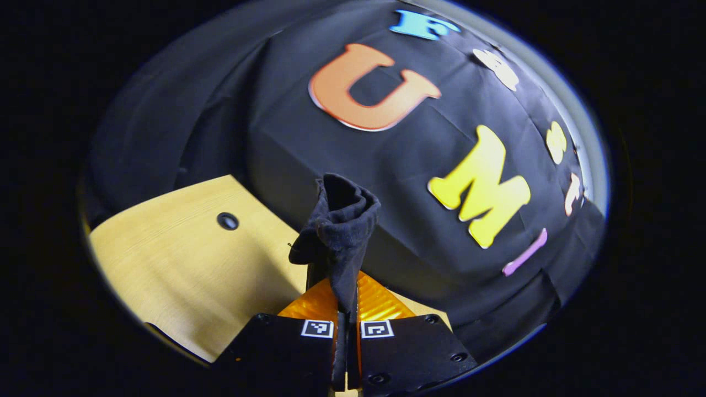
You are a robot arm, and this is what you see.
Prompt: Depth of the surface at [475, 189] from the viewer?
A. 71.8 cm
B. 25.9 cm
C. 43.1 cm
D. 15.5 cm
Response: C

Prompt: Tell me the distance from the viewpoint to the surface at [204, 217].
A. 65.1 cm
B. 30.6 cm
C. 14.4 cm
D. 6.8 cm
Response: B

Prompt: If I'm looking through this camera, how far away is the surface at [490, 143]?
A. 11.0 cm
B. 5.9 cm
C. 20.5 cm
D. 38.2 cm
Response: D

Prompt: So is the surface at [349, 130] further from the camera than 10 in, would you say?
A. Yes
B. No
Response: A

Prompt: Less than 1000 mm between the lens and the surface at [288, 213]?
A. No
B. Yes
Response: B

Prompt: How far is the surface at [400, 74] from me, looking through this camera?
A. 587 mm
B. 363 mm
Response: B

